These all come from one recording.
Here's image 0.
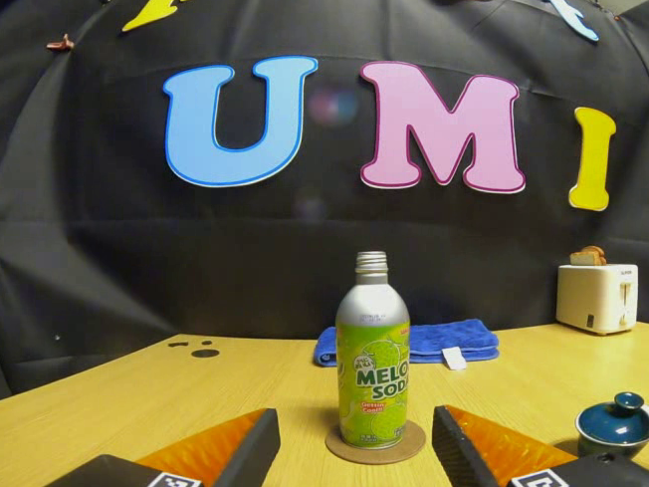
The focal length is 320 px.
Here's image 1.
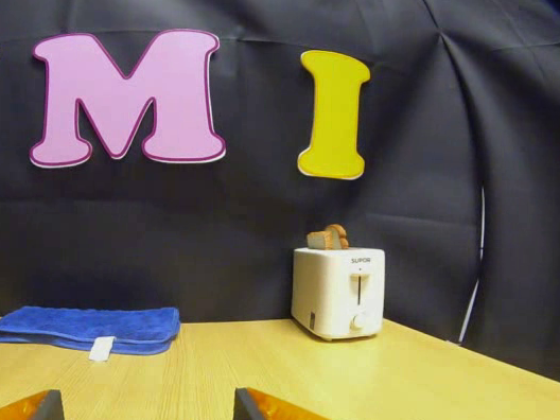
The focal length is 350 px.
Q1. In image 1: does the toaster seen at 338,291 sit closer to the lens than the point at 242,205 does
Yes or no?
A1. Yes

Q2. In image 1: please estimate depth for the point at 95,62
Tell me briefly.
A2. It's 55.3 cm away.

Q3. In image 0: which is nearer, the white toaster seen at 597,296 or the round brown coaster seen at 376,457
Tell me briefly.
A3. The round brown coaster sits closer.

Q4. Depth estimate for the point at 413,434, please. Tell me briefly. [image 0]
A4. Depth: 23.5 cm.

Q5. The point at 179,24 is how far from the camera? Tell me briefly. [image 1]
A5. 61.6 cm.

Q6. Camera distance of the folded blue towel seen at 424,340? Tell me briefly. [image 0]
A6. Looks like 51.0 cm.

